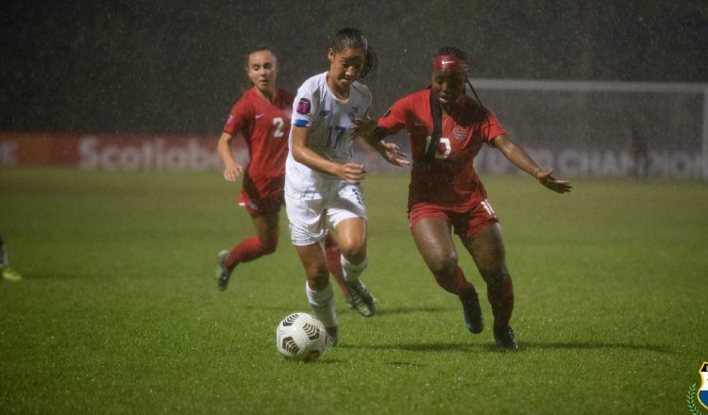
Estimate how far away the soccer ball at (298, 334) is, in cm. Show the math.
Endpoints: (275, 337), (327, 337)
Real size ≈ 31.0 cm
Size in pixels = 327 - 275 = 52 px
Focal length ≈ 1880 px
Distance from the camera = focal length × real size / size in pixels = 1880 × 31.0 / 52 = 1120.8 cm
